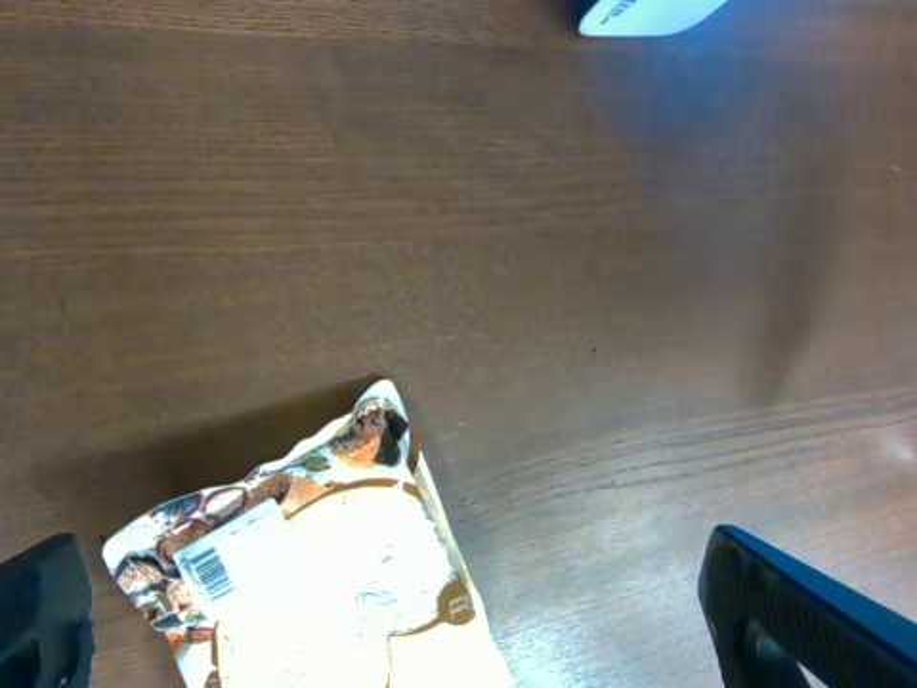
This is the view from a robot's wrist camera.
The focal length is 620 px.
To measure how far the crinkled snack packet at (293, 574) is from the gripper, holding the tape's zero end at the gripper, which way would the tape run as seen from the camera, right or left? left
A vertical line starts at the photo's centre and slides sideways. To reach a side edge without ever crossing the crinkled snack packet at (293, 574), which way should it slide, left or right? right
